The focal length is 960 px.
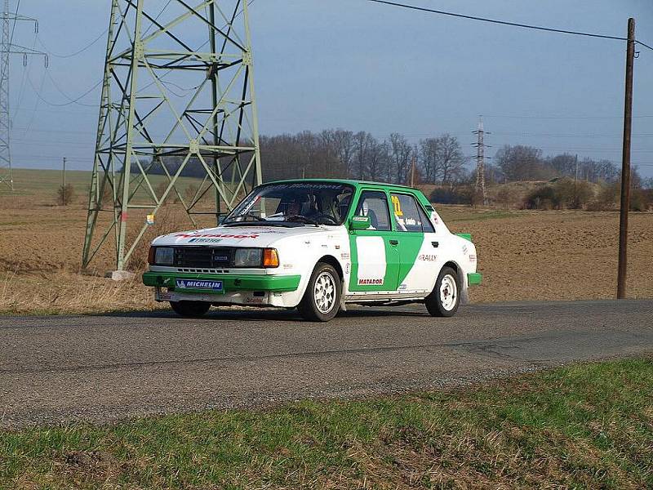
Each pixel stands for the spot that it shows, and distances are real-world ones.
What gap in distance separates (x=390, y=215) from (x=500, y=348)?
338 centimetres

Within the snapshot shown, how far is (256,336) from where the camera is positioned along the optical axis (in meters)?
9.33

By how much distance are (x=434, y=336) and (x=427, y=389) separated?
11.3 ft

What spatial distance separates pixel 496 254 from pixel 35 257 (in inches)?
835

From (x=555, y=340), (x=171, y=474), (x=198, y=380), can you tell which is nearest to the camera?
(x=171, y=474)

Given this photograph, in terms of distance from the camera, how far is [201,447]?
495cm

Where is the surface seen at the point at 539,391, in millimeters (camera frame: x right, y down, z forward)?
(1593, 1094, 7176)

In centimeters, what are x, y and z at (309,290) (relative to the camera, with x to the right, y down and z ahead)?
(-19, 51, 1085)

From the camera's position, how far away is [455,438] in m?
5.77

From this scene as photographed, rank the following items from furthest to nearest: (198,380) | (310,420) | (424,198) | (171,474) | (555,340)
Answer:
(424,198) > (555,340) > (198,380) > (310,420) > (171,474)

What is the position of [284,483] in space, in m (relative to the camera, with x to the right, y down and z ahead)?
(-0.21, 1.19, 4.78)

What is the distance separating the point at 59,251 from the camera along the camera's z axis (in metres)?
35.2

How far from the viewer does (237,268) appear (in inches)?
411

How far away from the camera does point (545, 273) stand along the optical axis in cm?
3603

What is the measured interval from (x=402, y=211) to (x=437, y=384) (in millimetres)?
5755

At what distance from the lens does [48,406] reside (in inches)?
223

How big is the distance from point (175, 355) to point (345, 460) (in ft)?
9.79

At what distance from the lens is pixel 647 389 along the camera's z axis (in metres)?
7.70

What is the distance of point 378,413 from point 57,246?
3266 cm

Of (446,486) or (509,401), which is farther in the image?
(509,401)

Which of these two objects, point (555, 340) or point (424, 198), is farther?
point (424, 198)

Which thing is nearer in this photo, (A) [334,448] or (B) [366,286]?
(A) [334,448]

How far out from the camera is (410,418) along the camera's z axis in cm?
594
